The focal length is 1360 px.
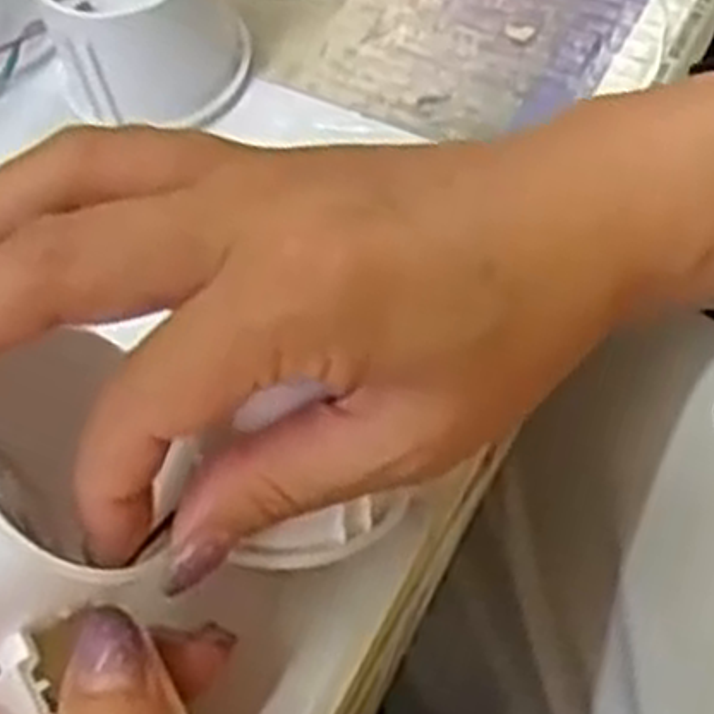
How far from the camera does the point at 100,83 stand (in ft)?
1.283

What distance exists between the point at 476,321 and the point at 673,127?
0.224 ft

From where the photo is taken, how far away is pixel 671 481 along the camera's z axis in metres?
0.463

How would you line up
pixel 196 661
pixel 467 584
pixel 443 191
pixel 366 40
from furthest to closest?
pixel 467 584, pixel 366 40, pixel 196 661, pixel 443 191

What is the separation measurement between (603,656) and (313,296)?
27.0 cm

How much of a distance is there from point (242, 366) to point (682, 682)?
0.851 feet

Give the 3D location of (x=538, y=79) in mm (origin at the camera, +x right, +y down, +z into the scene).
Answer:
(54, -83, 401)

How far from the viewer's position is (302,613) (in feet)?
1.093

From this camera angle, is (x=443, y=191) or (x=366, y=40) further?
(x=366, y=40)

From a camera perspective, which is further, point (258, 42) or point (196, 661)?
point (258, 42)

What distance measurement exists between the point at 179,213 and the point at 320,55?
0.558 ft

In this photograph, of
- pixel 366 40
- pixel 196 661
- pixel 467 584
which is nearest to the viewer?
pixel 196 661

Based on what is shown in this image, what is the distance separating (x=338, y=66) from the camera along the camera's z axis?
41.5cm

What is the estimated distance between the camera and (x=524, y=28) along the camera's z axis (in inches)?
16.26

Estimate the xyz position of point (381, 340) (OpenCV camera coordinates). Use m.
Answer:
(0.005, -0.003, 0.258)

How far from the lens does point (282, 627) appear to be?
1.089 ft

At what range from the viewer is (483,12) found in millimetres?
421

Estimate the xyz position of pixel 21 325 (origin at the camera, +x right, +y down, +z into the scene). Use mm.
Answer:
(-62, -6, 261)

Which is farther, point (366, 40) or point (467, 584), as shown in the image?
point (467, 584)

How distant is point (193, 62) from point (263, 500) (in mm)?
164

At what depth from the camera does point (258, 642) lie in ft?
1.084

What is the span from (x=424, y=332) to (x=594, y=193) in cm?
4.9

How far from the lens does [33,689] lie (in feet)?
0.926
